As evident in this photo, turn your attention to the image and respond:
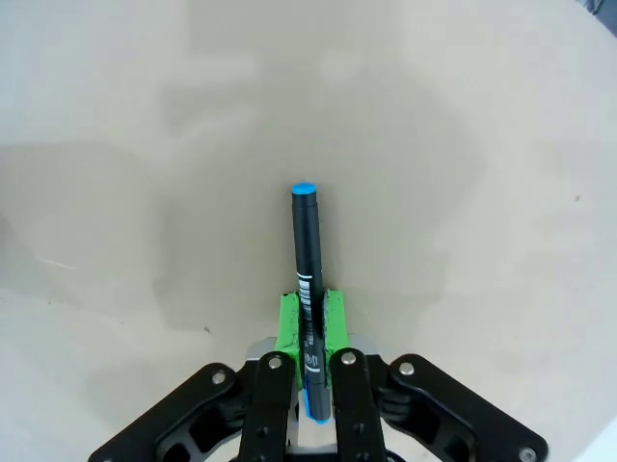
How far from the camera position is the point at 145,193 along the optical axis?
12.6 centimetres

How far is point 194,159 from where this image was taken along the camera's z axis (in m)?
0.123

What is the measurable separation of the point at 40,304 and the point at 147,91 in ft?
0.412

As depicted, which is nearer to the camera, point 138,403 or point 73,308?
point 73,308

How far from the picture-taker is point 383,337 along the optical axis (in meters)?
0.164

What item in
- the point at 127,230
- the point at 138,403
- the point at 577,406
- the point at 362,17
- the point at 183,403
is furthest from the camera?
the point at 577,406

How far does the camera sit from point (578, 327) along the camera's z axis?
0.591 feet

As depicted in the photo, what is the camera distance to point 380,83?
0.381ft

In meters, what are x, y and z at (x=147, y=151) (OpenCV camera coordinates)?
(-0.061, -0.033, 0.120)

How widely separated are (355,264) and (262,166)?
0.056 m

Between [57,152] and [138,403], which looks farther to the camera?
[138,403]

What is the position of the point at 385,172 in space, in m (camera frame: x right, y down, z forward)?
(0.029, -0.026, 0.130)

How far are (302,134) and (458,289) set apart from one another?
102 mm

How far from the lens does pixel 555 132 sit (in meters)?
0.126

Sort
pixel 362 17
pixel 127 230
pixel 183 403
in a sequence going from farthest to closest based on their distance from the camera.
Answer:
pixel 127 230, pixel 362 17, pixel 183 403

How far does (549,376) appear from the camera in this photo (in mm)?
198

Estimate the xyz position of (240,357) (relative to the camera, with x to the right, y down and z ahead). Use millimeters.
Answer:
(-34, 58, 163)

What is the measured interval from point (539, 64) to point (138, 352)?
0.234 meters

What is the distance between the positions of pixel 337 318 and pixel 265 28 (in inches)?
4.25

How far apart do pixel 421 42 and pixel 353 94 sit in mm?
34

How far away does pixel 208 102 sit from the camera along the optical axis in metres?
0.115

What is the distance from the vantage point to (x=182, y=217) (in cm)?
13.2
